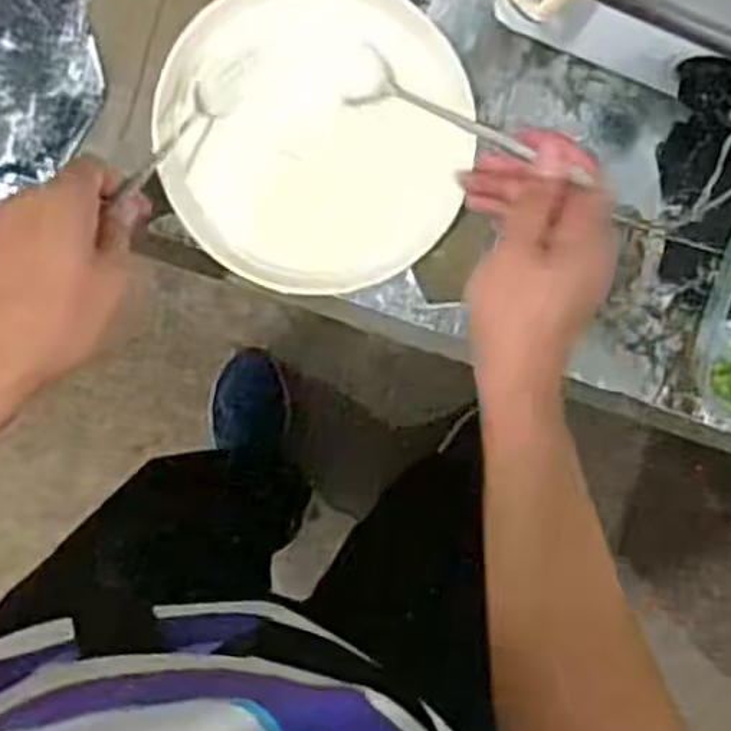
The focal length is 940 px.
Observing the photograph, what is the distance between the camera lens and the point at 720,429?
64.6 centimetres

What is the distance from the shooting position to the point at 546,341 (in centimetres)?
48.8

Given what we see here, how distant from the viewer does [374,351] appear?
155.1 centimetres

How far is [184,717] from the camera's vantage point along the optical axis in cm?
35.2

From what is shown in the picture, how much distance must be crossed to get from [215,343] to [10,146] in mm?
886

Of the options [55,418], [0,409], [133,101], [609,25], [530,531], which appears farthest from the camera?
[55,418]

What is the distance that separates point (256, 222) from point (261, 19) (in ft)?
0.407

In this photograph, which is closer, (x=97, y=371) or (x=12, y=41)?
(x=12, y=41)

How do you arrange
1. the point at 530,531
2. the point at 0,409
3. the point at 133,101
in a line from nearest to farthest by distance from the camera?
the point at 0,409 < the point at 530,531 < the point at 133,101

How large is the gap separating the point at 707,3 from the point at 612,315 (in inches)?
8.30

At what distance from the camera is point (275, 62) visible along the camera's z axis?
57.8cm

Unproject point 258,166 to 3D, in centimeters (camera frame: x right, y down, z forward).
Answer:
(-6.8, -12.7, 59.4)

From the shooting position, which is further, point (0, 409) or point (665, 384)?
point (665, 384)

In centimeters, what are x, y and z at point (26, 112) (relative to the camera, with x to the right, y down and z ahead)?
(-21.0, -15.8, 58.7)

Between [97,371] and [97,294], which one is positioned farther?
[97,371]

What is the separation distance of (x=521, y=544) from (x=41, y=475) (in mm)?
1063

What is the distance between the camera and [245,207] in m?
0.596

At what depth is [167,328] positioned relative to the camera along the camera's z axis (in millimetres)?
1437

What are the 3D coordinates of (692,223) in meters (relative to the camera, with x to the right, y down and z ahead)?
(0.222, -0.096, 0.624)

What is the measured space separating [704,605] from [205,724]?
4.429ft

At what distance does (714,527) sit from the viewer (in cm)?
149.4

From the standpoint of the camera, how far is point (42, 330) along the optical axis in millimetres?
419
